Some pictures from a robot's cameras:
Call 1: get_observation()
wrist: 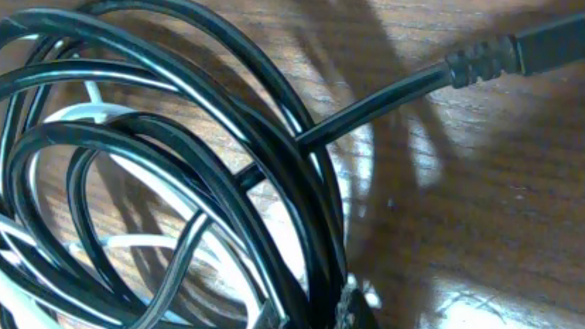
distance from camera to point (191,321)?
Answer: 13.7 centimeters
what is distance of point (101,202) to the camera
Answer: 15.2 centimeters
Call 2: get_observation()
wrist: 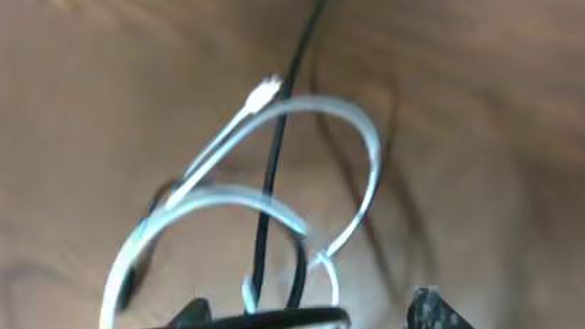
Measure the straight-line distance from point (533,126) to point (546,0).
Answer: 6.3 centimeters
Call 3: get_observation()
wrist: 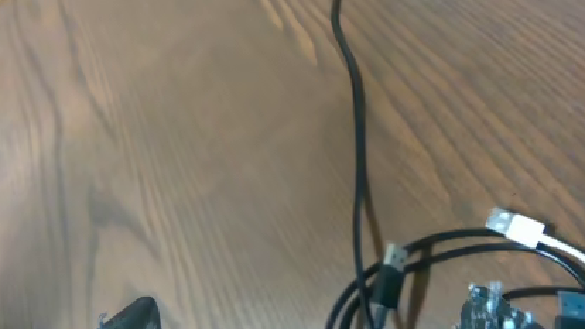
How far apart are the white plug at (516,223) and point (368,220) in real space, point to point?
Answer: 8.4 centimeters
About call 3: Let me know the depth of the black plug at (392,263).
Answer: 25.1 centimeters
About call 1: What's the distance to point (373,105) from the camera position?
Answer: 9.4 centimeters
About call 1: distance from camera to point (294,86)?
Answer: 11.1 centimeters
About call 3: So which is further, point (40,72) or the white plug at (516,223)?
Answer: Point (40,72)
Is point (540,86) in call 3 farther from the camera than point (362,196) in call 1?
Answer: Yes
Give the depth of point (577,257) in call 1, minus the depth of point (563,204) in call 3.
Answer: -15.4 centimeters
